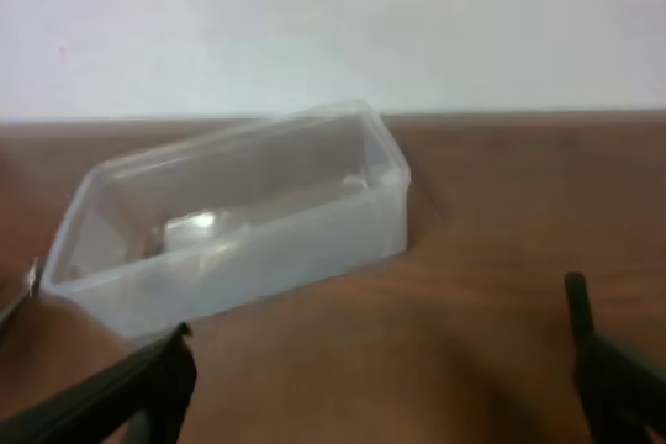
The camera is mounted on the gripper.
The longest side of the container located at [241, 213] is approximately 315 millimeters.
The container located at [241, 213] has a depth from the camera of 495 millimeters.
